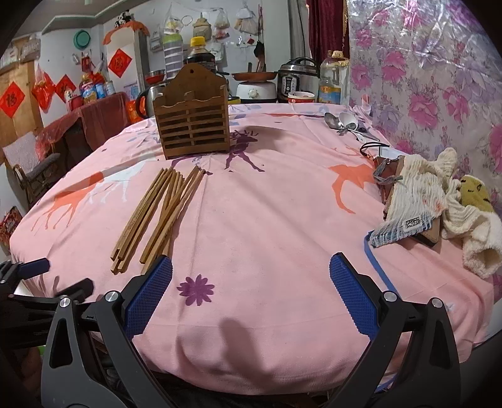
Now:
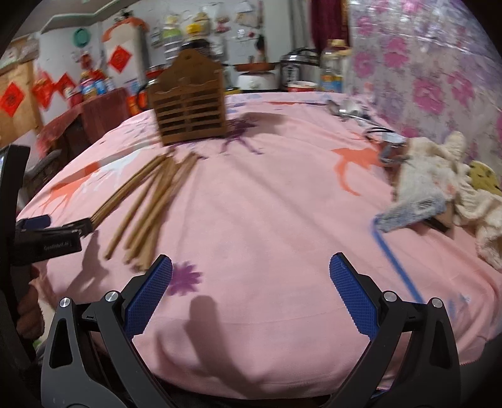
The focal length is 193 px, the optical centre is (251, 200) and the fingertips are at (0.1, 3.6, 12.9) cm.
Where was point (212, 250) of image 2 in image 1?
[223, 265]
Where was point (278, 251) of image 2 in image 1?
[282, 267]
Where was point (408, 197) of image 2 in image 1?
[398, 216]
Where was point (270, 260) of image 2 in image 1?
[275, 275]
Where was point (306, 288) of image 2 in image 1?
[307, 298]
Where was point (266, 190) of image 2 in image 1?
[270, 209]
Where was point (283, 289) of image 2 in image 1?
[288, 299]
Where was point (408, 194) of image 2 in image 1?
[398, 212]
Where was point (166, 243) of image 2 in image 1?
[179, 258]
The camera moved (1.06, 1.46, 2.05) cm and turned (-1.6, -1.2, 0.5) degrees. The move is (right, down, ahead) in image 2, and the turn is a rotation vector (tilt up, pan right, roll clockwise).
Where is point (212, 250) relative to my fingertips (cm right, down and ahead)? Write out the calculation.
In image 1: (223, 265)
Lens distortion: small
With the camera's turn undone = (223, 265) rotated by (1.6, 1.2, -0.5) degrees = (228, 259)
Parallax in x = 228 − 212 = 16 px
Pixels from centre = 228 − 251 = -23 px
Depth = (focal length × move right − pixels from centre × move ahead) ÷ parallax = (193 × 1.06 − (-23) × 2.05) ÷ 16 = (204.58 − (-47.15)) ÷ 16 = 251.73 ÷ 16 = 15.7 cm
Right of the camera ≈ -3.3 cm
Down from the camera ≈ 4.2 cm
From the fingertips = (right, down, depth) − fingertips = (-3.3, 4.2, 15.7) − (0.1, 3.6, 12.9) = (-3.4, 0.6, 2.8) cm
Between the fingers? no
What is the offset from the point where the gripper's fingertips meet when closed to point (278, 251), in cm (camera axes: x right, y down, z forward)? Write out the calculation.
In image 1: (282, 267)
Lens distortion: small
With the camera's turn undone = (282, 267) rotated by (1.6, 1.2, -0.5) degrees = (286, 261)
Parallax in y = 261 − 251 = 10 px
Pixels from centre = 261 − 200 = 61 px
Depth = (focal length × move down − pixels from centre × move ahead) ÷ parallax = (193 × 1.46 − 61 × 2.05) ÷ 10 = (281.78 − 125.05) ÷ 10 = 156.73 ÷ 10 = 15.7 cm
Right of the camera ≈ 2.2 cm
Down from the camera ≈ 4.3 cm
From the fingertips = (right, down, depth) − fingertips = (2.2, 4.3, 15.7) − (0.1, 3.6, 12.9) = (2.1, 0.7, 2.8) cm
Between the fingers? no
